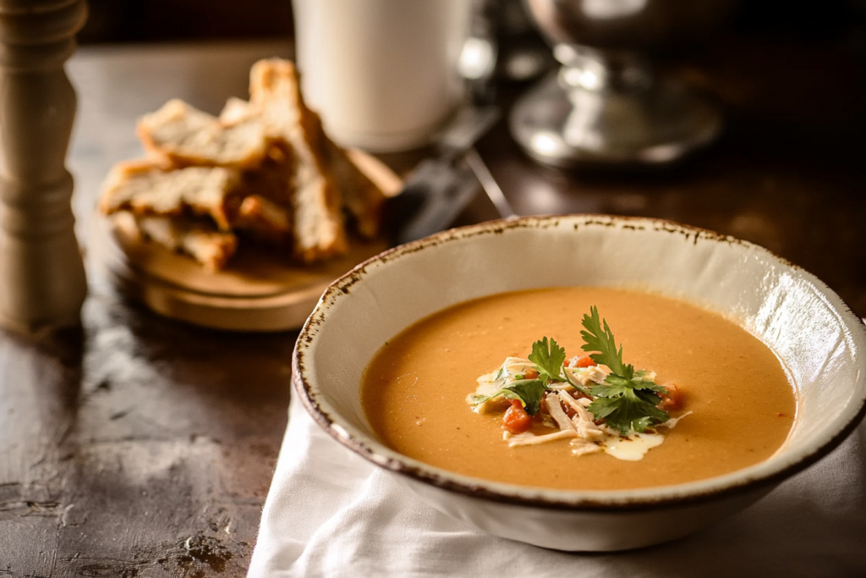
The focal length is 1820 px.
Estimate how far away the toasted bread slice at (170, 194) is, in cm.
104.7
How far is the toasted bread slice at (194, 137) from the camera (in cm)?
107.8
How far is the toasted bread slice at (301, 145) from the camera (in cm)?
107.5
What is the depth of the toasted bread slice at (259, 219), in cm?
103.8
